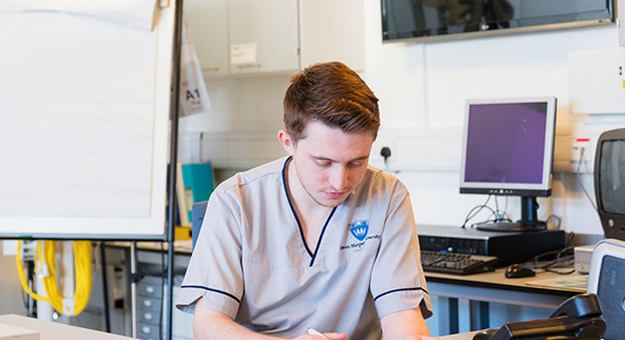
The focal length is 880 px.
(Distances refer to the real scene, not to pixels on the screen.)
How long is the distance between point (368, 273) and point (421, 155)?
1.73 metres

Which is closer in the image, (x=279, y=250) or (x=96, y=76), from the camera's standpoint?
(x=279, y=250)

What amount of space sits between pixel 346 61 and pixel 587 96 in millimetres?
1059

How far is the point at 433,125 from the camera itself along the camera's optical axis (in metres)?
3.54

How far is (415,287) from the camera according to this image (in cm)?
181

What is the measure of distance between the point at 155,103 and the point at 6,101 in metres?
0.53

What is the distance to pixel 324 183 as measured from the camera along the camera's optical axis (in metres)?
1.72

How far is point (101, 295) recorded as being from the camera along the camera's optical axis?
4.05 meters

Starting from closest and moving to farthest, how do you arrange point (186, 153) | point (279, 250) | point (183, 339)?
point (279, 250)
point (183, 339)
point (186, 153)

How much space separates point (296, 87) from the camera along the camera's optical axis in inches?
68.2

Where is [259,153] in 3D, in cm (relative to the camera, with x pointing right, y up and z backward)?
(-25, 8, -405)

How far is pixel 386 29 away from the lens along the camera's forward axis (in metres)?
3.55

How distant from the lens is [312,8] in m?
3.65

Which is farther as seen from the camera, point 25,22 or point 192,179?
point 192,179

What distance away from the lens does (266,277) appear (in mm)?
1833

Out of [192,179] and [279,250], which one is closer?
[279,250]

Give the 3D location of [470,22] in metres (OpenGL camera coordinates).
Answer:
(0.59, 0.56, -3.29)

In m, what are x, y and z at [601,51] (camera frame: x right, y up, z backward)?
(0.99, 0.41, -3.02)

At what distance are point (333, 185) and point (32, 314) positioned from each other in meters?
2.41

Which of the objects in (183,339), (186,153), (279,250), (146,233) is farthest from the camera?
(186,153)

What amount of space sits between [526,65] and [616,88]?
0.39 metres

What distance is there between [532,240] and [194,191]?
1655 mm

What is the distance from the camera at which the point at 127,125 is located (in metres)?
3.00
